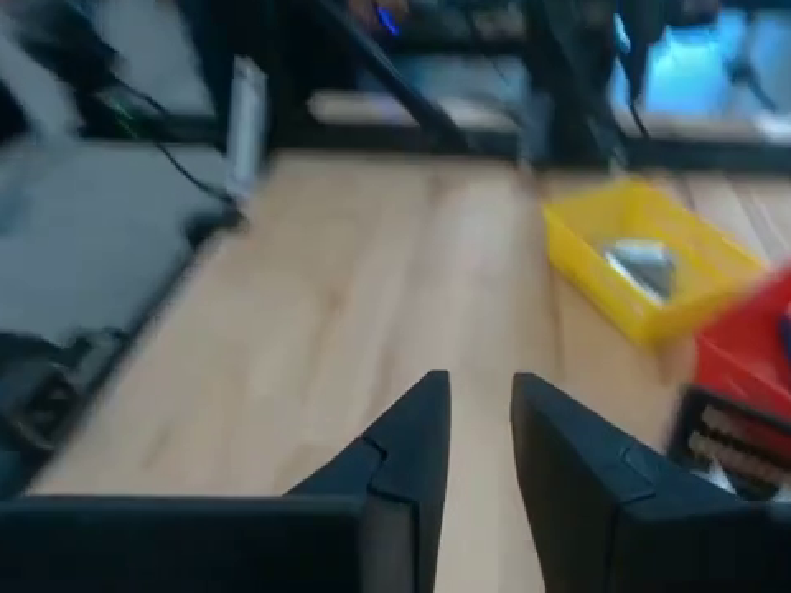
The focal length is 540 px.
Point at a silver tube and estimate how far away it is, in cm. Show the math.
Location: (640, 262)
Edges: (619, 240), (672, 282)
Apparent span = √((672 - 619)² + (282 - 240)²) = 68 px
True span ≈ 6.0 cm
Depth = focal length · true span / apparent span = 540 · 6.0 / 68 = 47.6 cm
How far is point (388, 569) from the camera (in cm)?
4.7
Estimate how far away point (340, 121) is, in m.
0.70
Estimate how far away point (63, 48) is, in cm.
61.5
